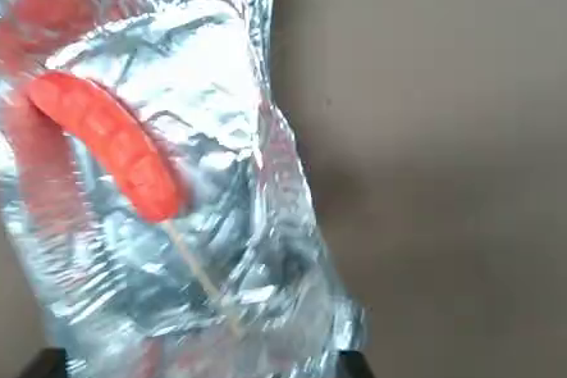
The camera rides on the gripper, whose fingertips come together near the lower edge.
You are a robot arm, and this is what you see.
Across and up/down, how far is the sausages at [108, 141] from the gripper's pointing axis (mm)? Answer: left by 57 mm / up by 67 mm
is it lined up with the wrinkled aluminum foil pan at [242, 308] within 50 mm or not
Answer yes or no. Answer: yes
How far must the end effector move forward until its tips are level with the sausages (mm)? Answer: approximately 109 mm
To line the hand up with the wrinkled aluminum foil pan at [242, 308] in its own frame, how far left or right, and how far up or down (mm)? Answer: right by 12 mm / down by 24 mm
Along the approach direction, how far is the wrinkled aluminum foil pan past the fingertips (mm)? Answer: approximately 115 mm
